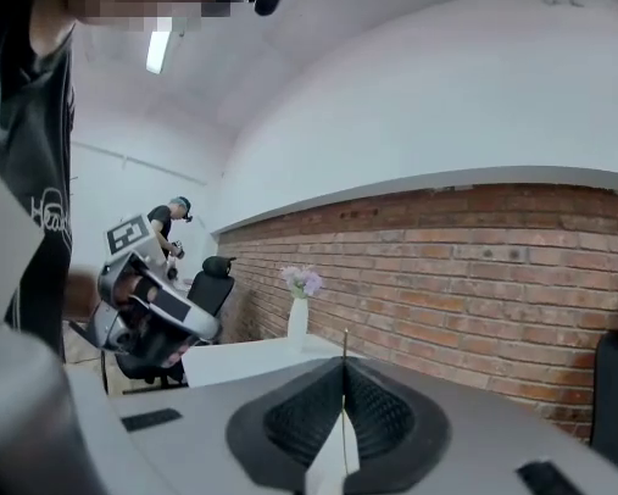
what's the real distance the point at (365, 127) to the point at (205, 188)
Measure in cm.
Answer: Around 263.1 centimetres.
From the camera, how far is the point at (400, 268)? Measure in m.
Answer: Around 0.645 metres.
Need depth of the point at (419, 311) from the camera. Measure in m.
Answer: Estimated at 0.549 metres.
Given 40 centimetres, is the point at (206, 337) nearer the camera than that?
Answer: yep
